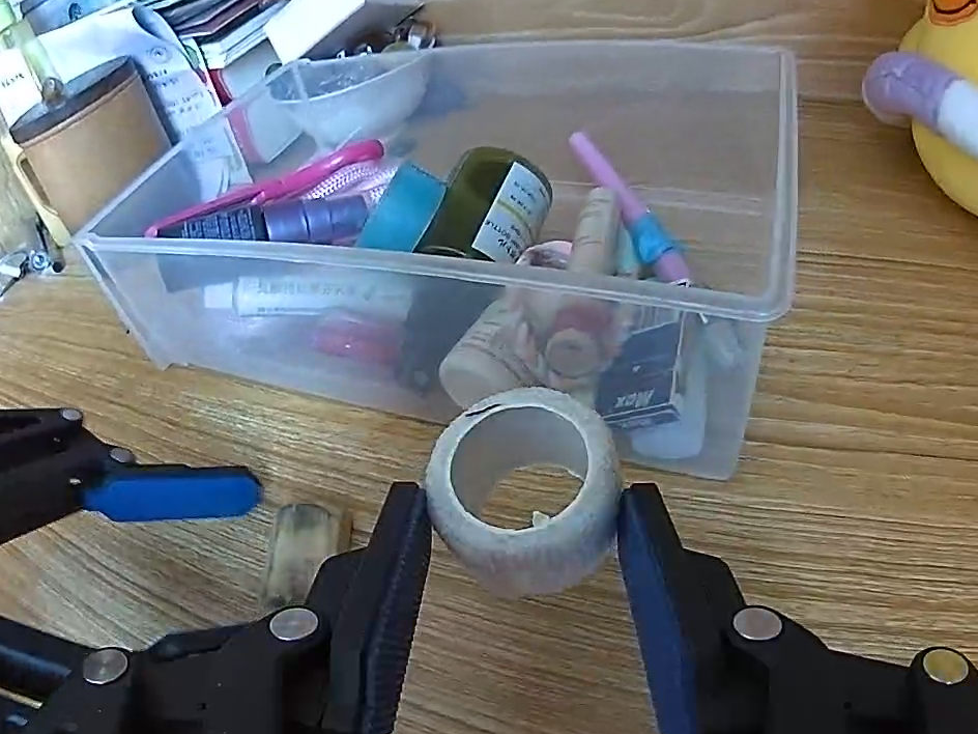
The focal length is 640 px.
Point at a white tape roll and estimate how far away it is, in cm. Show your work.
Location: (521, 427)
Opposite edges: (510, 390), (538, 593)
Size in pixels = sqrt((538 - 510)**2 + (593 - 390)**2) = 205 px
Real size ~ 4.0 cm
Depth = focal length * real size / size in pixels = 640 * 4.0 / 205 = 12.5 cm
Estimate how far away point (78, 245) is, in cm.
21.3
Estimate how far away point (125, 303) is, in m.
0.239
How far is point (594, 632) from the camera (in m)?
0.155
